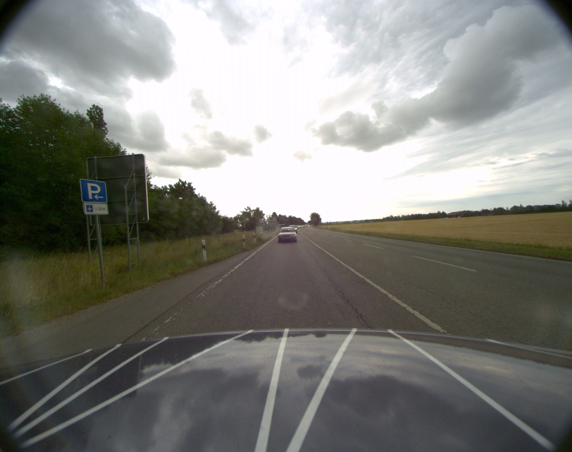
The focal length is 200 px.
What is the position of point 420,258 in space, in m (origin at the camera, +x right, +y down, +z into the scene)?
(6.06, 1.35, 9.11)

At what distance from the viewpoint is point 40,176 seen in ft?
36.0

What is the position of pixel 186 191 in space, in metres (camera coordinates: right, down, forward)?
(-20.28, -7.45, 40.44)

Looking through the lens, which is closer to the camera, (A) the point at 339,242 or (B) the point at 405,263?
(B) the point at 405,263

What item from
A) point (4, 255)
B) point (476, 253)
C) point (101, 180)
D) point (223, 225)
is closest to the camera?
point (101, 180)

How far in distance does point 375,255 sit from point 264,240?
47.3 feet

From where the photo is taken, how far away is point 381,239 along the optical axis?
771 inches

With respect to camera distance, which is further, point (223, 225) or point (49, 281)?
point (223, 225)

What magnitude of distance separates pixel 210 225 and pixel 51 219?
2169 cm

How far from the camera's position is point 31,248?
1127 cm

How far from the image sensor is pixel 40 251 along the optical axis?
40.6 ft

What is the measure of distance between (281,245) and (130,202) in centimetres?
1114

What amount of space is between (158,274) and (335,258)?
745 centimetres

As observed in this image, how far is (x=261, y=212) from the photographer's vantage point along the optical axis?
74131 millimetres

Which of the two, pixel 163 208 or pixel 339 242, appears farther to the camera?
pixel 163 208

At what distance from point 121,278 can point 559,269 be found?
48.3 ft

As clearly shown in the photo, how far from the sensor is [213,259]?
974cm

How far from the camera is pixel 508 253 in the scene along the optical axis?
9030 millimetres

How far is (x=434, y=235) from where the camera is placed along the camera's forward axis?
65.1ft

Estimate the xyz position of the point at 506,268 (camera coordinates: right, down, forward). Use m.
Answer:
(7.31, 1.34, 6.70)

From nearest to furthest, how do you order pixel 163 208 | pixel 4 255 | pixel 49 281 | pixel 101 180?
1. pixel 49 281
2. pixel 101 180
3. pixel 4 255
4. pixel 163 208

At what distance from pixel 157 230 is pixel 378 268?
2283 cm

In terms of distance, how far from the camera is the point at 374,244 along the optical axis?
49.2 feet
